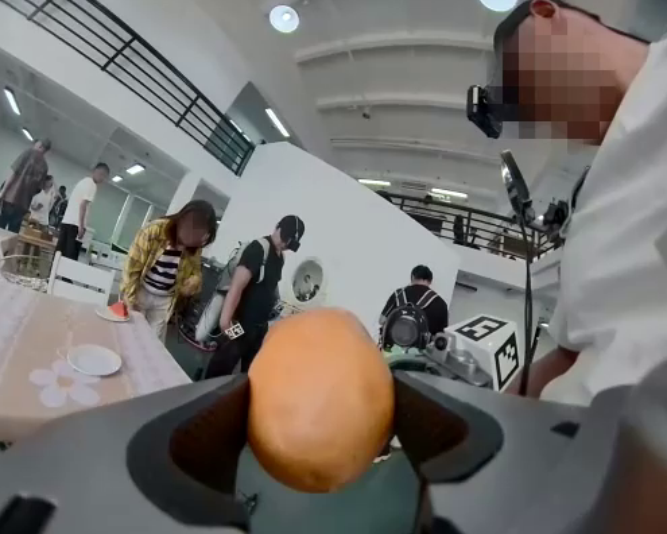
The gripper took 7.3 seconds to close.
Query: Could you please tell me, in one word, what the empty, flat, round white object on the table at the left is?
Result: Plate
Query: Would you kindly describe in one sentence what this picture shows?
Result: A gripper holds a rounded orange object in a large white room where several people are standing, with a cloth-covered table on the left.
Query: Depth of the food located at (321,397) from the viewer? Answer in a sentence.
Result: I'd say 6.4 cm.
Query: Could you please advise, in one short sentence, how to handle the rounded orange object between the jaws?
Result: Please hold it with a gentle, steady grip so that it isn't squashed or dropped.
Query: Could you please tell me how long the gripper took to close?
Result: It took 7.3 seconds.
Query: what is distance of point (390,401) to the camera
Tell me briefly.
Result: Roughly 7.6 cm.
